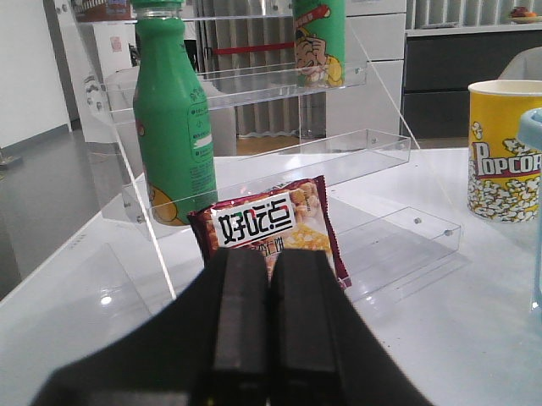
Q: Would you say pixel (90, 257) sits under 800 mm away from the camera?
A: yes
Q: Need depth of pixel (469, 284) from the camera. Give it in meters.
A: 0.446 m
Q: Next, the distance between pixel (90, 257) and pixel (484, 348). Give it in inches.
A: 18.4 in
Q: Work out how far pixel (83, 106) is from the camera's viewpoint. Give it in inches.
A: 18.9 in
